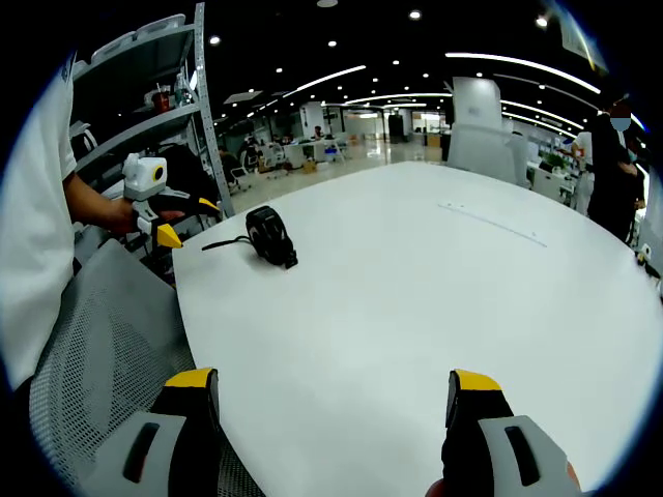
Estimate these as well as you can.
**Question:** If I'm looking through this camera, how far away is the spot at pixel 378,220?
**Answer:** It's about 43.7 cm away.

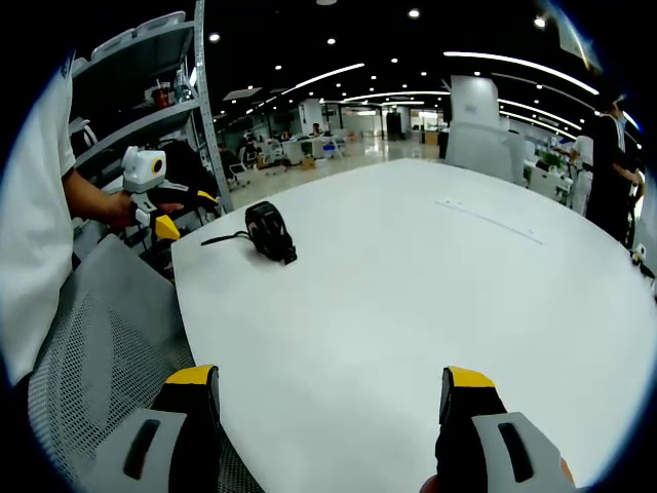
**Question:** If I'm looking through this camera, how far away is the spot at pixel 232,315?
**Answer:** It's about 25.5 cm away.

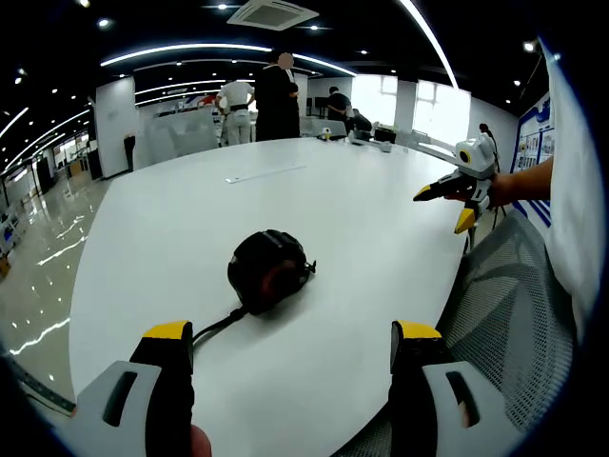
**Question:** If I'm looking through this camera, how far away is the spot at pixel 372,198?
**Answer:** It's about 50.8 cm away.

